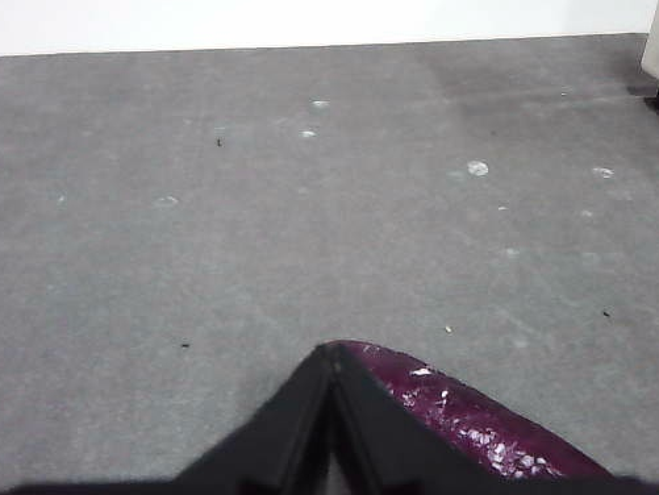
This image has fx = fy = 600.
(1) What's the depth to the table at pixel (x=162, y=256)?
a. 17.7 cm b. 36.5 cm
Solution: b.
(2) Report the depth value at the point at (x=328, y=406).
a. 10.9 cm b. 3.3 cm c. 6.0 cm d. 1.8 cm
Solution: a.
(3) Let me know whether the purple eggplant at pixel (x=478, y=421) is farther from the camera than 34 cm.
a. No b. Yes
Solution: a.
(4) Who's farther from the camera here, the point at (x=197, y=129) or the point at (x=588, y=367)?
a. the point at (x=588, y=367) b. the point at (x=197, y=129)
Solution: b.
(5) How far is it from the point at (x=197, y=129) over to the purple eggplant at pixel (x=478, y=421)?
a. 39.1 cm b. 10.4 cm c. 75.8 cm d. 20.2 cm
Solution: a.
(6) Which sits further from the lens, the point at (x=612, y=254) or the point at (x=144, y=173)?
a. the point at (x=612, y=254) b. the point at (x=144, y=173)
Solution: b.
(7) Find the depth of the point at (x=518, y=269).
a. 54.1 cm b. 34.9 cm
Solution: b.
